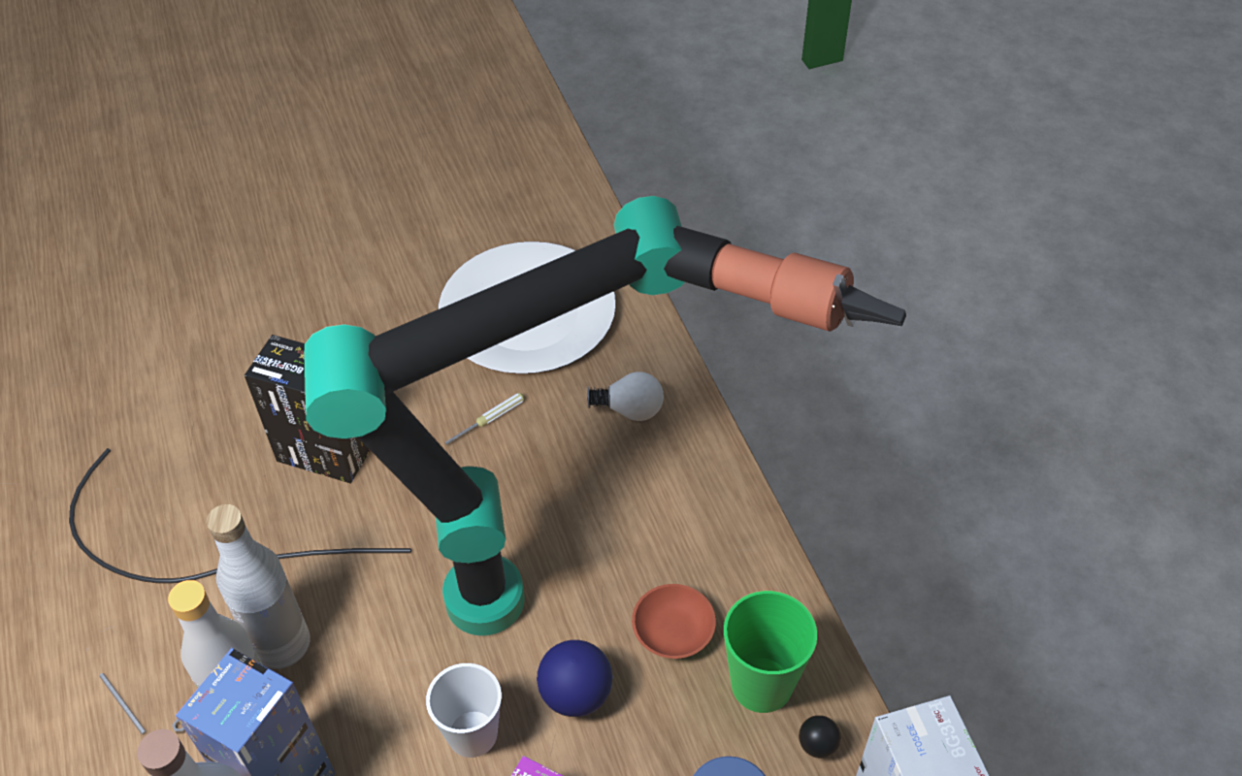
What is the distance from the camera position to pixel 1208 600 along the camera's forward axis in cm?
234.6

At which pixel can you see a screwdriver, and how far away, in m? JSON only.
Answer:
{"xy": [492, 414], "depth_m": 1.493}

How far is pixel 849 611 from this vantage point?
2.34 m

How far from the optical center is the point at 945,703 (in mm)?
1086

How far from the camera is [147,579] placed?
137.0 centimetres

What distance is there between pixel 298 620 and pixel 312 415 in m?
0.34

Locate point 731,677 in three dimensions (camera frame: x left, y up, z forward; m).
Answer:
(-0.106, -0.280, 1.257)

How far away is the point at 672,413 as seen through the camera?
1.50 meters

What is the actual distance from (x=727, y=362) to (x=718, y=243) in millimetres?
1554

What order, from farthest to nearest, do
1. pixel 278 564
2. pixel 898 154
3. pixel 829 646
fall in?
1. pixel 898 154
2. pixel 829 646
3. pixel 278 564

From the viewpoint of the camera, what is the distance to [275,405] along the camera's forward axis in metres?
1.37

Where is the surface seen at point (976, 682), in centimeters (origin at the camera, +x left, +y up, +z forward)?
(-61.6, -51.0, 225.2)

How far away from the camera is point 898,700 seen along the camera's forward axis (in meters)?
2.23

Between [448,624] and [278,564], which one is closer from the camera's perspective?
[278,564]

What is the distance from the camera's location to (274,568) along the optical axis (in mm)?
1211

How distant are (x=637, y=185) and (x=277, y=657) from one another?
6.375 feet

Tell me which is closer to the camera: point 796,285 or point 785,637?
point 796,285

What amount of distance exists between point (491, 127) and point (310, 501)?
64.6 cm
